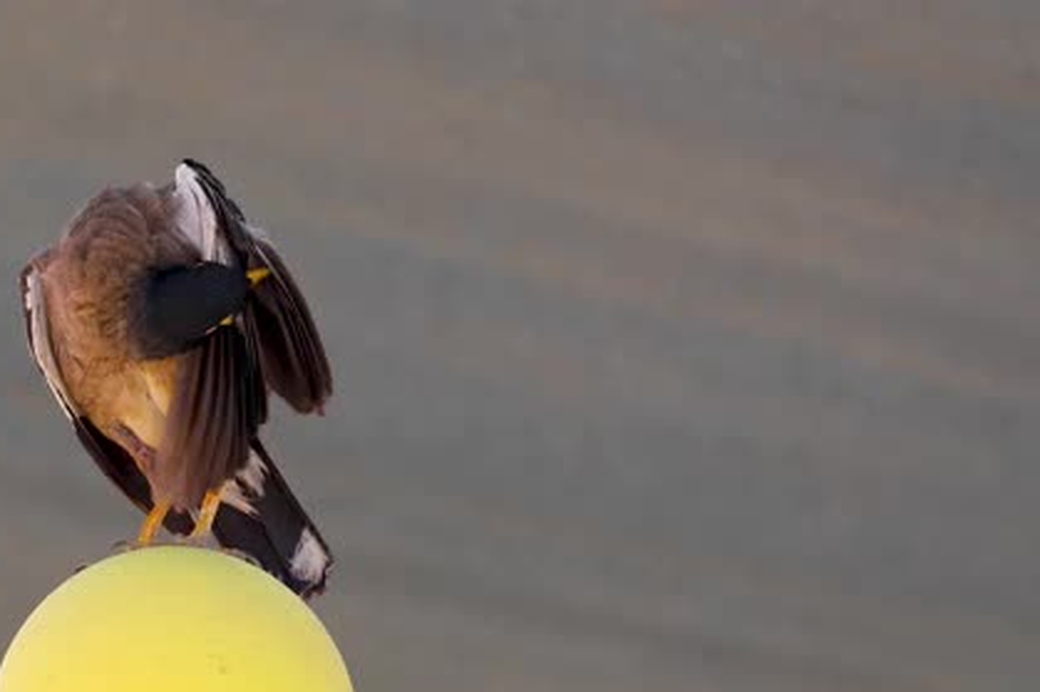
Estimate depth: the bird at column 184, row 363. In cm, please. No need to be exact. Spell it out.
one hundred thirty-four centimetres
